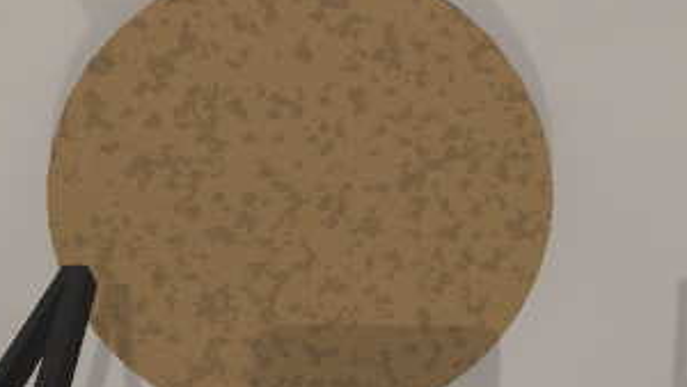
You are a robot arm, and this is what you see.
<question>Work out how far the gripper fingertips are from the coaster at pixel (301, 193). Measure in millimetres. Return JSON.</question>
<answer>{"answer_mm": 30}</answer>
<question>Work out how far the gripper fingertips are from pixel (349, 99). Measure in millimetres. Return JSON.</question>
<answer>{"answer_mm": 33}</answer>
